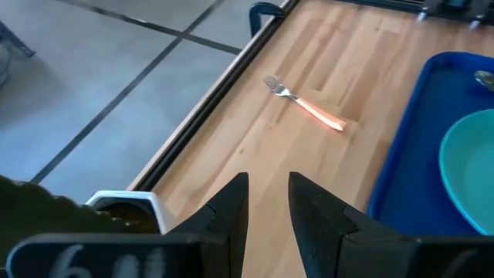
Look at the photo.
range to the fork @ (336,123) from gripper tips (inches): 15.8
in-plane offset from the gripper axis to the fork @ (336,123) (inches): right by 6.2 / down by 3.0
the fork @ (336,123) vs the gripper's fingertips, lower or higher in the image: higher
